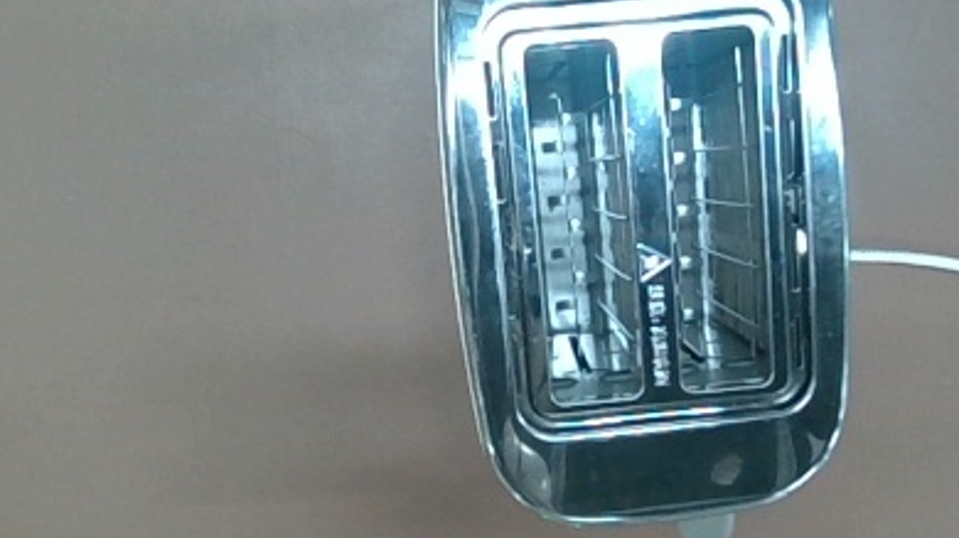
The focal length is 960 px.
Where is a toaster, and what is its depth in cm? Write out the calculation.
Location: (640, 202)
Edges: (450, 230), (844, 194)
Span in the image = sqrt((844 - 450)^2 + (230 - 194)^2) = 396 px
True span: about 15.4 cm
Distance from the camera = focal length * true span / span in the image = 960 * 15.4 / 396 = 37.3 cm
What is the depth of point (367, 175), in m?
0.542
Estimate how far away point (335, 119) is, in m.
0.537
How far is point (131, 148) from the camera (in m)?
0.537
